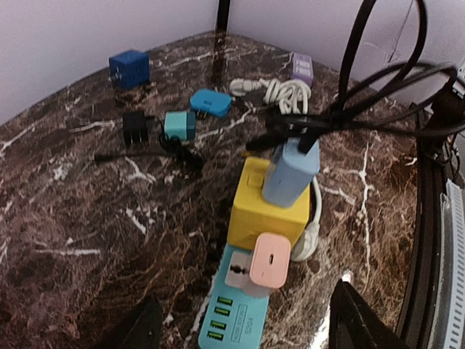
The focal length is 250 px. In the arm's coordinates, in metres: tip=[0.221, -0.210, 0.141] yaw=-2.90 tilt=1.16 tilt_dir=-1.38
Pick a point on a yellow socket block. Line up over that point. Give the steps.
Yellow socket block: at (254, 217)
Where the gripper would land: (215, 334)
Error right in the image ≈ 0.024 m
Error up in the image ≈ 0.081 m
Image right, in the arm's axes = (cos(yaw), sin(yaw)) = (cos(-2.90), sin(-2.90)) = (-0.971, -0.239)
Image up, in the arm's axes = (-sin(yaw), cos(yaw)) = (0.239, -0.971)
Move = error right × image right + error up × image up = 0.024 × (-0.971, -0.239) + 0.081 × (0.239, -0.971) = (-0.004, -0.084) m
New position = tip + move = (0.221, -0.210) + (-0.004, -0.084) = (0.217, -0.294) m
Length of the move = √((-0.004)² + (-0.084)²) = 0.084 m
Lined up to begin with (within 0.02 m)? 0.084 ≥ 0.02, so no
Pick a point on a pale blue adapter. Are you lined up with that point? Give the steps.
Pale blue adapter: at (293, 169)
Where the gripper would land: (215, 334)
Error right in the image ≈ 0.041 m
Error up in the image ≈ 0.088 m
Image right, in the arm's axes = (cos(yaw), sin(yaw)) = (cos(-2.90), sin(-2.90)) = (-0.971, -0.239)
Image up, in the arm's axes = (-sin(yaw), cos(yaw)) = (0.239, -0.971)
Move = error right × image right + error up × image up = 0.041 × (-0.971, -0.239) + 0.088 × (0.239, -0.971) = (-0.019, -0.095) m
New position = tip + move = (0.221, -0.210) + (-0.019, -0.095) = (0.202, -0.305) m
Length of the move = √((-0.019)² + (-0.095)²) = 0.097 m
Lined up (within 0.02 m)? 0.097 ≥ 0.02, so no
